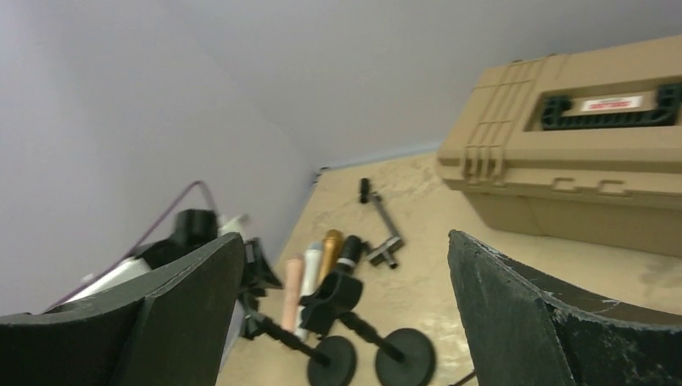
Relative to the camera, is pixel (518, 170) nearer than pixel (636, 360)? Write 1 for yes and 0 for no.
0
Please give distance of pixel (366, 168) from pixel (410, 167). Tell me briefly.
About 16.0 cm, straight-line.
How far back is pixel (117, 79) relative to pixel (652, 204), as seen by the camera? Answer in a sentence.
Pixel (117, 79) is farther by 43.7 cm.
